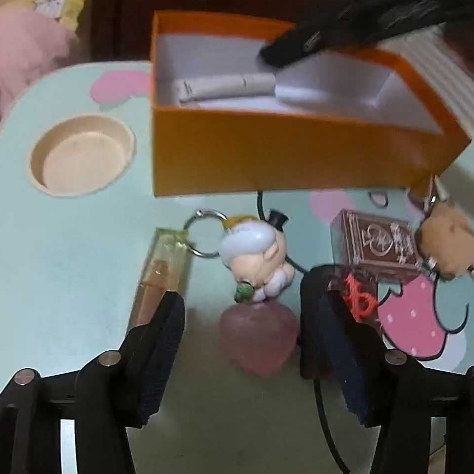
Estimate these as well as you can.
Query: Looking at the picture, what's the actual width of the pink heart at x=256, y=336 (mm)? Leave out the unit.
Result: 36
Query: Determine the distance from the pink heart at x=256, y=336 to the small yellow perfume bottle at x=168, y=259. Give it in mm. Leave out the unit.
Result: 55
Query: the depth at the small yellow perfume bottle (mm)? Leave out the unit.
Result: 141
